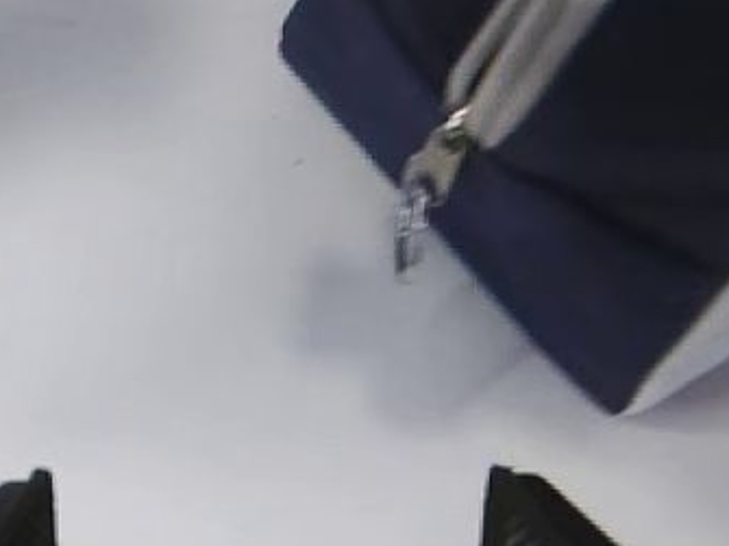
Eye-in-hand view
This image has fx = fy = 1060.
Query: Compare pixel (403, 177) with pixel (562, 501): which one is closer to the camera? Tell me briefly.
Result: It looks like pixel (562, 501) is nearer.
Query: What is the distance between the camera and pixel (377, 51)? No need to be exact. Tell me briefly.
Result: Around 9 inches.
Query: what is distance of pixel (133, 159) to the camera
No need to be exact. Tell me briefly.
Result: It's 11 inches away.
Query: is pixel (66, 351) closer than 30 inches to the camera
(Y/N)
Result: Y
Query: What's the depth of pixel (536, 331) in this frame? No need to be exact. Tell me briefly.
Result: Looks like 11 inches.
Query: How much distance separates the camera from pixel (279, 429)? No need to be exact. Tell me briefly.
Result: It's 11 inches away.
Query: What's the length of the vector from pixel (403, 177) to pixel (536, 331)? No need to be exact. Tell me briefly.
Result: Around 2 inches.
